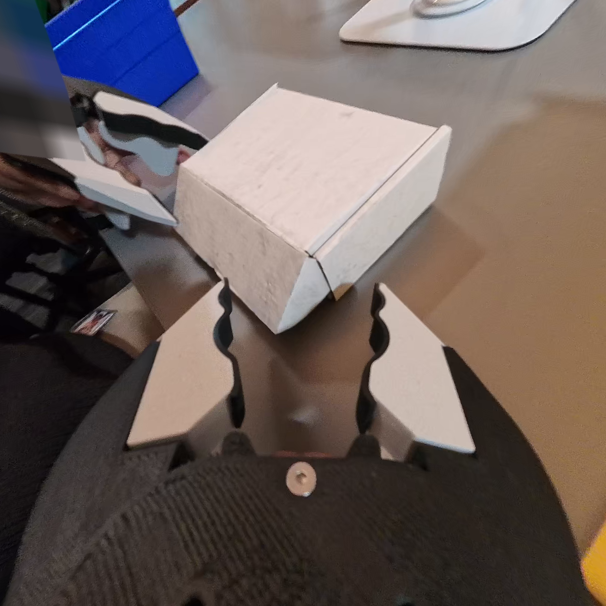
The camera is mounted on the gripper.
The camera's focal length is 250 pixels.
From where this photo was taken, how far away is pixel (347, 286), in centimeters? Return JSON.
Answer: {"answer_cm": 17}
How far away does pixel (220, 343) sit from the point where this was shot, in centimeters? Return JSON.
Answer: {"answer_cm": 9}
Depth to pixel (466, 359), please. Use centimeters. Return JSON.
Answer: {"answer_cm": 14}
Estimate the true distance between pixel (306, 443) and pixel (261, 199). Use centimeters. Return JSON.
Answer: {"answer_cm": 14}
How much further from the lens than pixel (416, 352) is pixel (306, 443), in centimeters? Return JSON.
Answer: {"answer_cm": 6}
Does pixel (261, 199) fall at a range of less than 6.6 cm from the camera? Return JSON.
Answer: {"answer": false}
